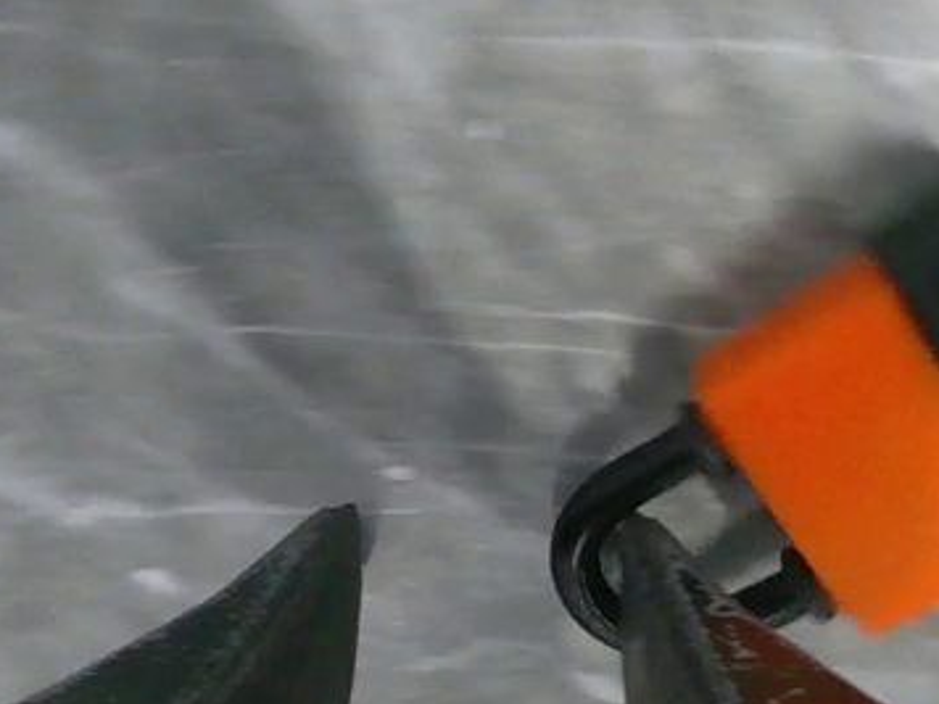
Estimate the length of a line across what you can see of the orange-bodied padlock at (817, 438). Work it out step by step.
True size ≈ 4.0 cm
Edges: (755, 325), (915, 616)
Apparent size = √((915 - 755)² + (616 - 325)²) = 332 px
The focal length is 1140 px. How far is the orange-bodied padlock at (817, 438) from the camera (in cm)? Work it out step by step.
Depth = focal length · true size / apparent size = 1140 · 4.0 / 332 = 13.7 cm
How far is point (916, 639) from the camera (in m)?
0.166
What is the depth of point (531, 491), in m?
0.152
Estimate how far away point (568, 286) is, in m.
0.141
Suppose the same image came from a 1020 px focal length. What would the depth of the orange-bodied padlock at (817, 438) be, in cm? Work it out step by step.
Depth = focal length · true size / apparent size = 1020 · 4.0 / 332 = 12.3 cm
